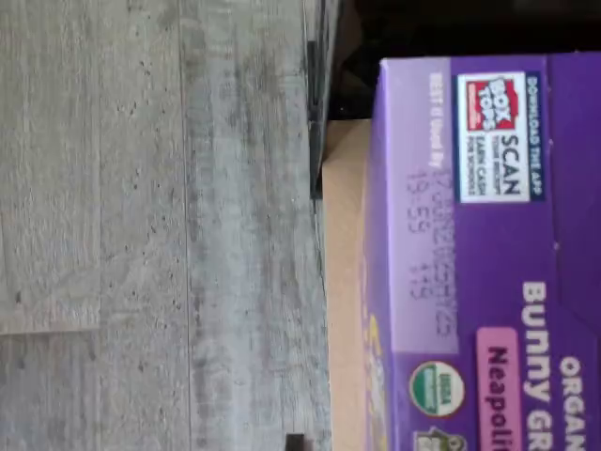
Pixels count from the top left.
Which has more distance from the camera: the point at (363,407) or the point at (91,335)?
point at (91,335)
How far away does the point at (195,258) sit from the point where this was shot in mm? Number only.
380
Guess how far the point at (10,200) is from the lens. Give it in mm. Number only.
382
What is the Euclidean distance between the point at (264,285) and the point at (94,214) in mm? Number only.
123
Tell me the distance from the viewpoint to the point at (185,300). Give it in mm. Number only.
377
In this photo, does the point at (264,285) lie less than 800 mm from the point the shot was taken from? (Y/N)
Y.
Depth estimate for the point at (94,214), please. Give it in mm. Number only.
382
